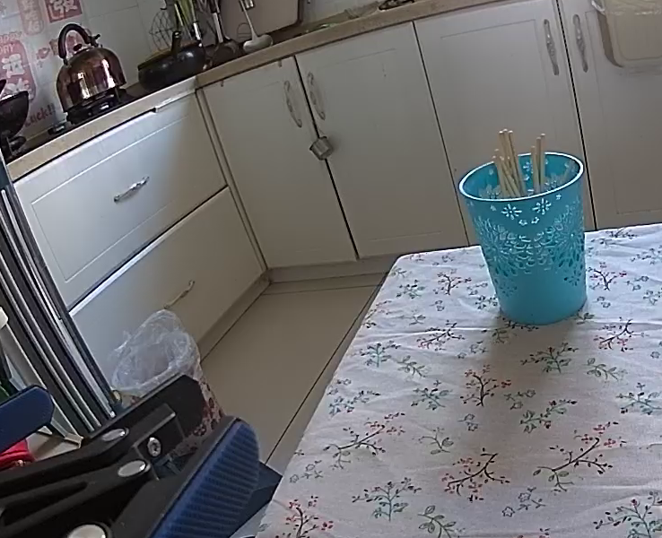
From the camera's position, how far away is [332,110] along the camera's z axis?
4.954 feet

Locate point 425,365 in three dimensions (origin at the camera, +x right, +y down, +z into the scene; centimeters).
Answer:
(9.8, 10.2, 57.1)

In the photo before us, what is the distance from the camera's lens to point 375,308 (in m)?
0.709

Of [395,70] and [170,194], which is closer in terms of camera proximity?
[395,70]

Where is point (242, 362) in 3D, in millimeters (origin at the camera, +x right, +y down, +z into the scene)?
(-263, 265, 1579)

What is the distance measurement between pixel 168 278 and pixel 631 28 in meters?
1.342

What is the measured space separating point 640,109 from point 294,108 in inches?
37.24

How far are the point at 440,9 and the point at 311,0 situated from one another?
0.813 m

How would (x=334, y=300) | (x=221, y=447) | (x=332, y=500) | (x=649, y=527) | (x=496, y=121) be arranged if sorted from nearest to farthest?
(x=221, y=447) → (x=649, y=527) → (x=332, y=500) → (x=496, y=121) → (x=334, y=300)

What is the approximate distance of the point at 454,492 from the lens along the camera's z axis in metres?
0.405

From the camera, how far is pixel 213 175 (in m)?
1.738

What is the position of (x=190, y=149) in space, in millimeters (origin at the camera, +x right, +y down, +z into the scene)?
(-448, -360, 1654)

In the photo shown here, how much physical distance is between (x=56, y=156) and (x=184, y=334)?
1.769 ft

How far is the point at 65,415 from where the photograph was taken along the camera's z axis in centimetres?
69.8

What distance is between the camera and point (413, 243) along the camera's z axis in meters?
1.622

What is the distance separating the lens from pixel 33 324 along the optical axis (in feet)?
2.199

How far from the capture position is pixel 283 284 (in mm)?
1922

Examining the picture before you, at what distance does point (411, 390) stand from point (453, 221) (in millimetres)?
1051

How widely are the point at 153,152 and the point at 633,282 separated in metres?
1.338

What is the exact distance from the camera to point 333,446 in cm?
50.4

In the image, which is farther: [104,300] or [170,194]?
[170,194]

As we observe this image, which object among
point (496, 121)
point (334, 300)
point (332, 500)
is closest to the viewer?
point (332, 500)
